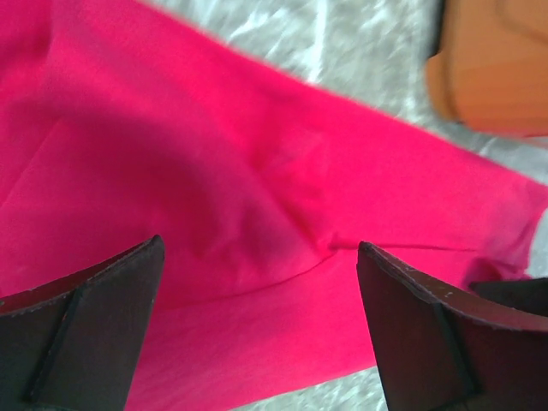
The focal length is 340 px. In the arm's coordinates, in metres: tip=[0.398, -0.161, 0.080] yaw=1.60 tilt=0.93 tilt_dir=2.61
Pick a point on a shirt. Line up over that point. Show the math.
Shirt: pixel (214, 171)
Where the gripper would land: (206, 227)
Offset right in the picture ≈ 0.003 m
Offset up in the picture ≈ 0.032 m
Picture right, in the arm's axes = (cos(yaw), sin(yaw)) = (cos(1.60), sin(1.60)) = (-0.029, 1.000)
Picture up, in the arm's axes = (-sin(yaw), cos(yaw)) = (-1.000, -0.029)
Move = offset right × picture right + offset up × picture up = 0.003 × (-0.029, 1.000) + 0.032 × (-1.000, -0.029) = (-0.032, 0.002) m
Target = tip + move = (0.398, -0.161) + (-0.032, 0.002) = (0.366, -0.159) m
Distance to move = √((-0.032)² + 0.002²) = 0.032 m
Already lined up (within 0.02 m)? 0.032 ≥ 0.02, so no
